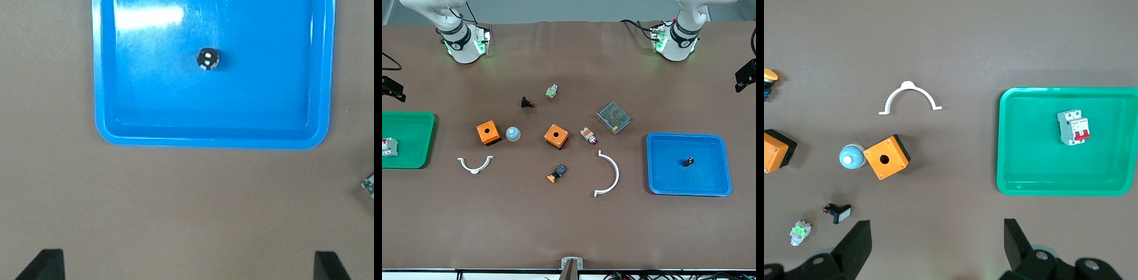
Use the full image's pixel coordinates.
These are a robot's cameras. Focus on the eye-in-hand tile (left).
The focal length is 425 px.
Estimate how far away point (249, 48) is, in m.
0.615
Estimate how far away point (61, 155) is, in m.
0.650
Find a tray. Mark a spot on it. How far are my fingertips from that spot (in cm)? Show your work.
Where the fingertips would meet: at (189, 274), depth ≈ 16.4 cm
Tray: at (105, 56), depth ≈ 61.1 cm
Ahead = object depth − fingertip depth = 61.1 − 16.4 = 44.7 cm
Right of the fingertips ≈ -14.8 cm
Down from the fingertips ≈ -14.6 cm
Distance = √(ahead² + right² + down²) = √(44.7² + (-14.8)² + (-14.6)²) = 49.3 cm
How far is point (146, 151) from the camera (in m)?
0.644
